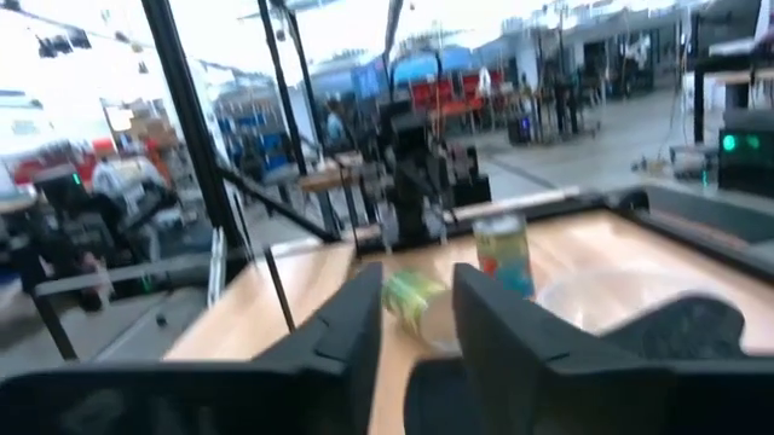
To center on the tomato-labelled can at (x=498, y=230), the arm must translate right.
Ignoring sideways offset, the tomato-labelled can at (x=498, y=230) is ahead of the fingertips along the gripper's axis by 0.345 metres.
